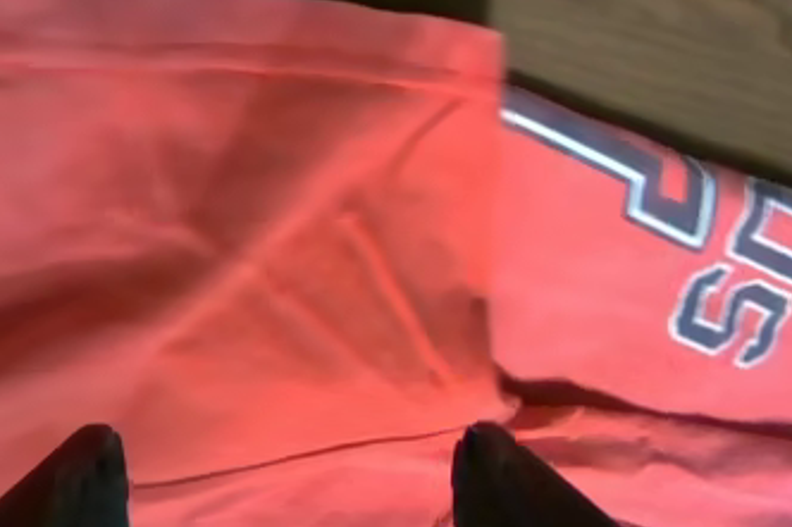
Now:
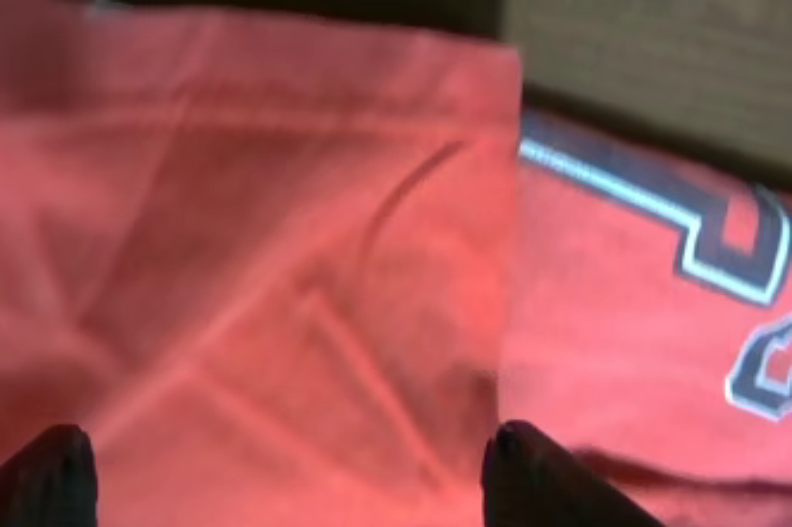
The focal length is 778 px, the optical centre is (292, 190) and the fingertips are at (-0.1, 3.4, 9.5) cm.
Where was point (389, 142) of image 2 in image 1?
[410, 95]
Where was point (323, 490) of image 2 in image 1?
[355, 384]
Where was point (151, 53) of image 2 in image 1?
[248, 19]
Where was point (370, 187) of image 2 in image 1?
[396, 129]
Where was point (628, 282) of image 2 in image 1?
[588, 225]
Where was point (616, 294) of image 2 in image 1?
[579, 235]
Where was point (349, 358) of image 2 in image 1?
[375, 273]
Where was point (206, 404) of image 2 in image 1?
[266, 301]
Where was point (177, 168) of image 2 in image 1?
[261, 103]
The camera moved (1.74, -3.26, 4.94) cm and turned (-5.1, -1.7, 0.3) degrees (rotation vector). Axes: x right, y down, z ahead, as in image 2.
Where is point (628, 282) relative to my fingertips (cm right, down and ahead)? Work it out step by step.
Same point in image 1: (588, 225)
Lens distortion: small
Corrected for the turn = (588, 225) rotated by (5.1, 1.7, -0.3) degrees = (615, 154)
Shift in y = 154 - 282 = -128 px
Pixels from centre = 154 - 190 = -36 px
Depth = (focal length * move down - pixels from centre * move ahead) / shift = (778 * (-3.26) - (-36) * 4.94) / (-128) = (-2536.28 - (-177.84)) / (-128) = -2358.44 / (-128) = 18.4 cm
Right of the camera = (x - centre x) * depth / focal length = (628 - 292) * 18.4 / 778 = 7.9 cm
Down from the camera = (y - centre y) * depth / focal length = (282 - 190) * 18.4 / 778 = 2.2 cm
From the fingertips = (right, down, depth) - fingertips = (7.9, 2.2, 18.4) - (-0.1, 3.4, 9.5) = (8.0, -1.2, 8.9) cm
If I closed now, would that point be between the fingertips? no
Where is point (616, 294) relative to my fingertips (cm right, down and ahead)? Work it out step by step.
Same point in image 1: (579, 235)
Lens distortion: small
Corrected for the turn = (579, 235) rotated by (5.1, 1.7, -0.3) degrees = (605, 164)
Shift in y = 164 - 294 = -130 px
Pixels from centre = 164 - 190 = -26 px
Depth = (focal length * move down - pixels from centre * move ahead) / shift = (778 * (-3.26) - (-26) * 4.94) / (-130) = (-2536.28 - (-128.44)) / (-130) = -2407.84 / (-130) = 18.5 cm
Right of the camera = (x - centre x) * depth / focal length = (616 - 292) * 18.5 / 778 = 7.7 cm
Down from the camera = (y - centre y) * depth / focal length = (294 - 190) * 18.5 / 778 = 2.5 cm
From the fingertips = (right, down, depth) - fingertips = (7.7, 2.5, 18.5) - (-0.1, 3.4, 9.5) = (7.8, -0.9, 9.0) cm
If I closed now, would that point be between the fingertips? no
